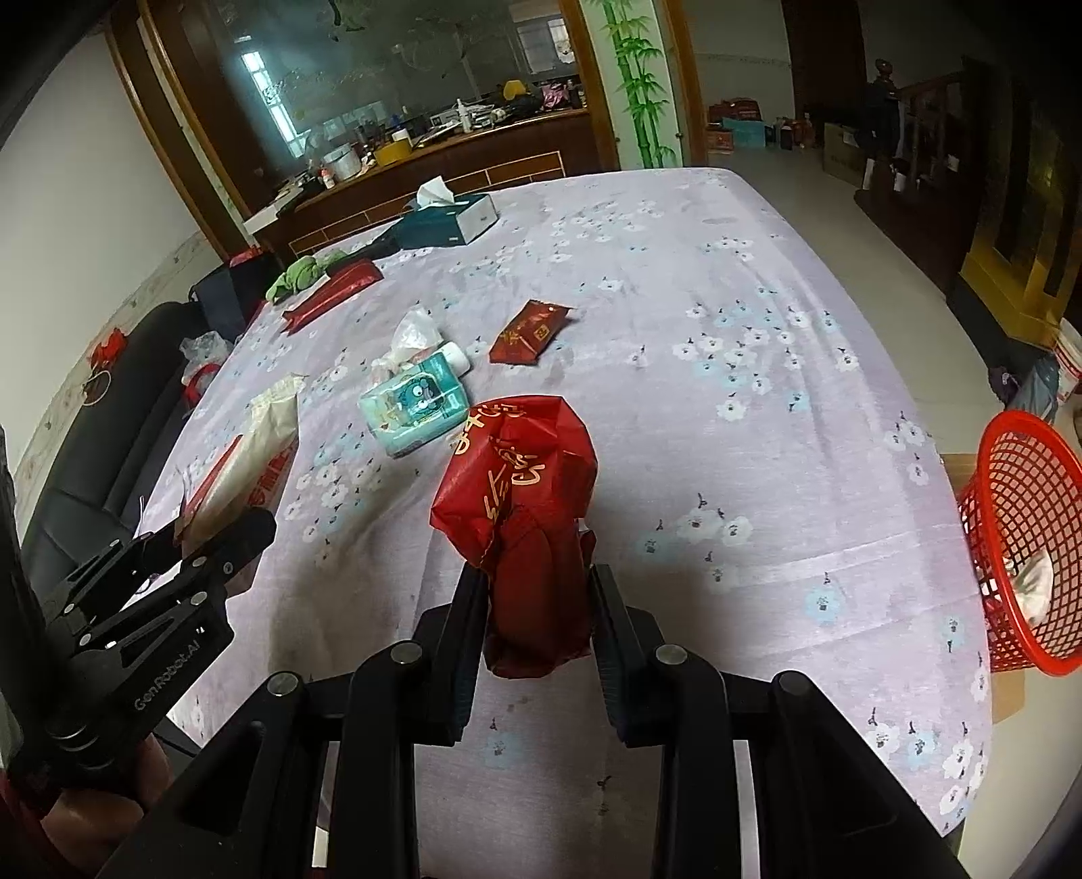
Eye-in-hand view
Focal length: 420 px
Question: Depth reading at the dark red sachet at [531, 330], in inches? Format: JSON
Answer: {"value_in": 13.0}

Question: Which one is more distant from the lens: the crumpled red plastic bag at [521, 486] or the long red packet at [335, 287]? Format: JSON
Answer: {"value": "long red packet"}

Question: how wide would u say the teal wipes pack at [416, 405] is
(Unit: inches) Format: JSON
Answer: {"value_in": 3.2}

Question: Which object lies further away from the lens, the small white bottle at [454, 354] or the green cloth at [298, 273]? Format: JSON
Answer: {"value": "green cloth"}

Question: Which is closer to the camera if you compare the teal wipes pack at [416, 405] and the tissue box at [450, 216]? Format: JSON
Answer: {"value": "teal wipes pack"}

